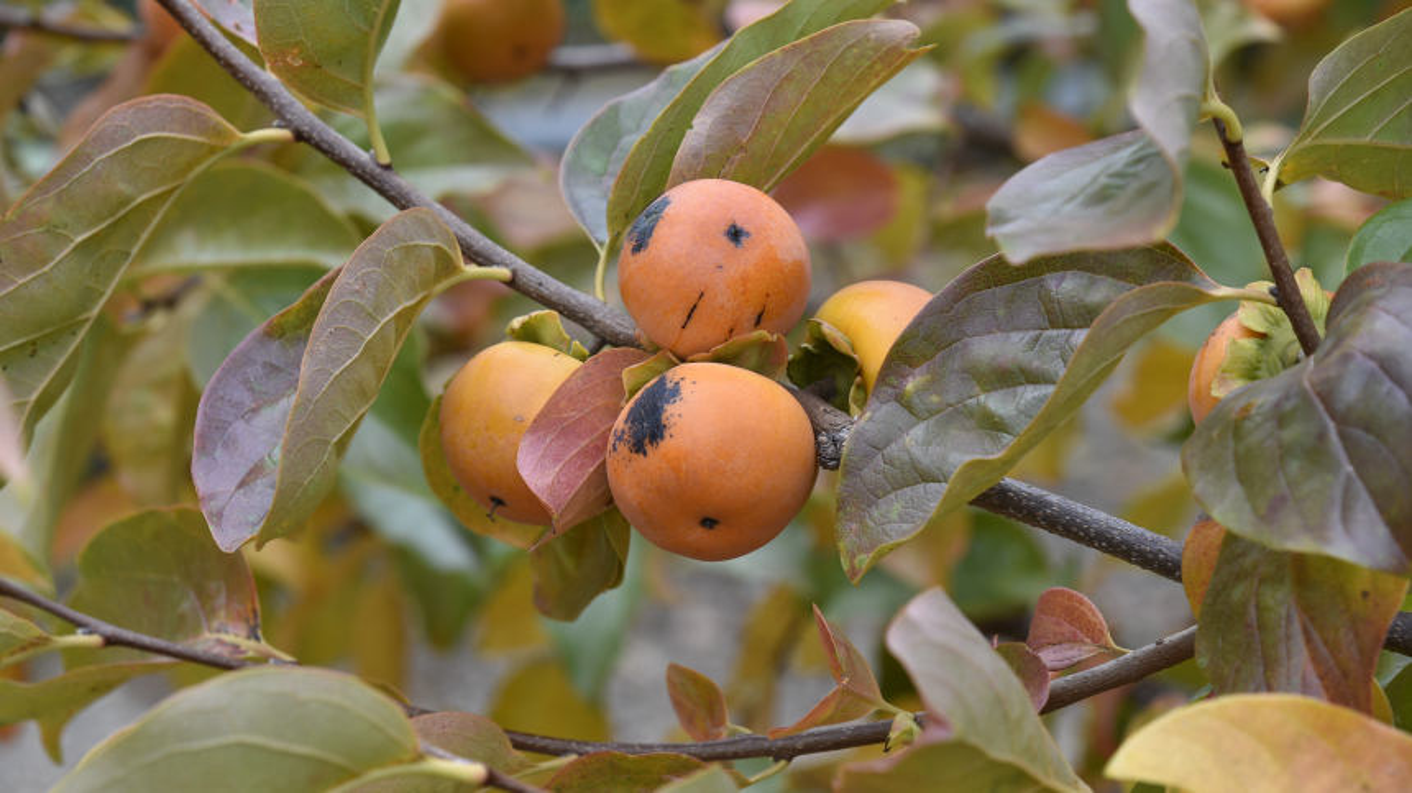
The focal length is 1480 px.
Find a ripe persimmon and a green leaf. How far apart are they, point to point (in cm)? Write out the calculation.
Ripe persimmon: pixel (711, 460), depth ≈ 32.9 cm
Green leaf: pixel (995, 380), depth ≈ 33.4 cm
Difference across the image ≈ 6.7 cm
Depth difference = 33.4 − 32.9 = 0.5 cm
Straight-line distance = √(difference across the image² + depth difference²) = √(6.7² + 0.5²) = 6.7 cm
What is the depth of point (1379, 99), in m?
0.346
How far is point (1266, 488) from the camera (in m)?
0.298
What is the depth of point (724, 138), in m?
0.380
